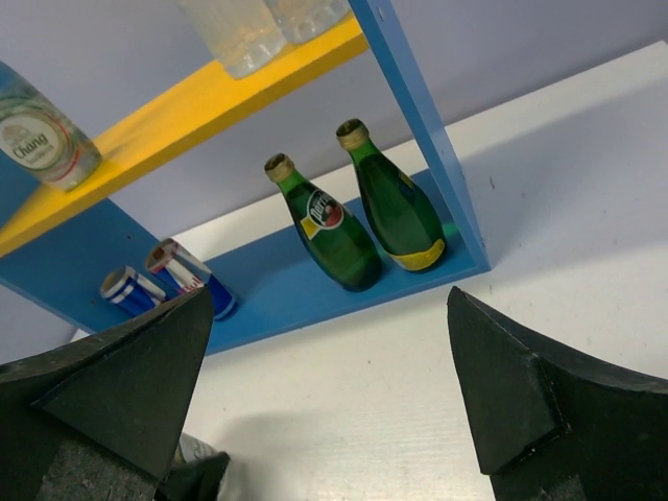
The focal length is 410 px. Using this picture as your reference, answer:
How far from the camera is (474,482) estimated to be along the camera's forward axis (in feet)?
1.038

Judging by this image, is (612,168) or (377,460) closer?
(377,460)

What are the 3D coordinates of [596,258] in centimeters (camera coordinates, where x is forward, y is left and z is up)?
(38.3, -23.9, -1.0)

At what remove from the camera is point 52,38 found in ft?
2.044

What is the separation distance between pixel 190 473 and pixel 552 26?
0.679m

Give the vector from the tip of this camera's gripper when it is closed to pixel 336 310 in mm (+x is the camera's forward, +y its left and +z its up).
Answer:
(349, 2, -58)

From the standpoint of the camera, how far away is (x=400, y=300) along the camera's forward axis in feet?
1.546

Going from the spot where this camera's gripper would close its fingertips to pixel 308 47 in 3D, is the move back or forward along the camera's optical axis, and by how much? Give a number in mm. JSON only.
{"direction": "forward", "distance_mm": 167}

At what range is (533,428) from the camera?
0.261ft

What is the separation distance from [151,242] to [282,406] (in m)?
0.382

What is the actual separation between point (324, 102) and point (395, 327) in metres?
0.400

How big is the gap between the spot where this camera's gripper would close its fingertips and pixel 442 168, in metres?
0.229

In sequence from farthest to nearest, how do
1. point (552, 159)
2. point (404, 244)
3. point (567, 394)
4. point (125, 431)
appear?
point (552, 159) > point (404, 244) > point (125, 431) > point (567, 394)

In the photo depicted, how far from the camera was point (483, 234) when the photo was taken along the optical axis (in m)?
0.471

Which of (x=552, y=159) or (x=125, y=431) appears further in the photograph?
(x=552, y=159)

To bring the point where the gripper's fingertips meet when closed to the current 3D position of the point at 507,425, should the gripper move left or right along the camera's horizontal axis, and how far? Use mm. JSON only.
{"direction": "right", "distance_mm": 43}

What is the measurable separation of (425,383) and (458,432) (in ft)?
0.181

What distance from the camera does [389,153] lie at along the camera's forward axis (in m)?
0.677

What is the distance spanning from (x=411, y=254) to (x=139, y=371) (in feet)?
1.196

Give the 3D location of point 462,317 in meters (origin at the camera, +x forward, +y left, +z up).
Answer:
(0.129, -0.038, -0.022)

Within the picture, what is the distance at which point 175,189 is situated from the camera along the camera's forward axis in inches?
32.83

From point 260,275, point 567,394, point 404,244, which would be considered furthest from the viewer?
point 260,275

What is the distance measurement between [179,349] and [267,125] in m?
0.642

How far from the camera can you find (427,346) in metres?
0.415

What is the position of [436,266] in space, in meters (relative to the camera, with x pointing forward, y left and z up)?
(0.461, -0.106, -0.021)

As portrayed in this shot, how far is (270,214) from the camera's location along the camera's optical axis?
0.755 metres

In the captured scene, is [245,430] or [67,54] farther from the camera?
[67,54]
